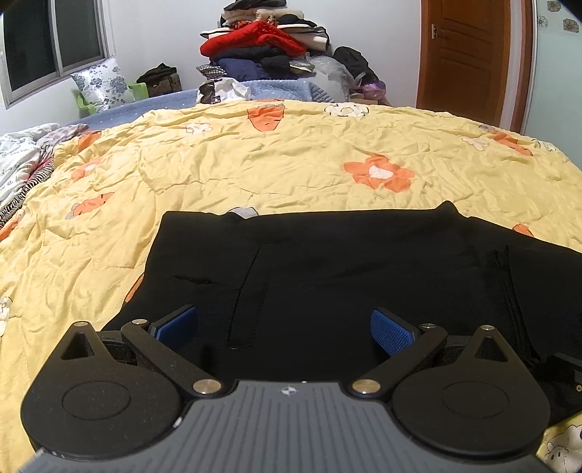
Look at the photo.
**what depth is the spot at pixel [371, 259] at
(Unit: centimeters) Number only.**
20.9

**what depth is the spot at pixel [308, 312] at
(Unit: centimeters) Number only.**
17.6

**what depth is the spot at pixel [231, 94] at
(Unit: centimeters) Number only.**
78.5

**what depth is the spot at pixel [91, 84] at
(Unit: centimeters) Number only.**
140.7

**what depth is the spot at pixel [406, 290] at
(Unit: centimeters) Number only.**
18.5

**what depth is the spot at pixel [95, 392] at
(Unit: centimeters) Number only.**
4.8

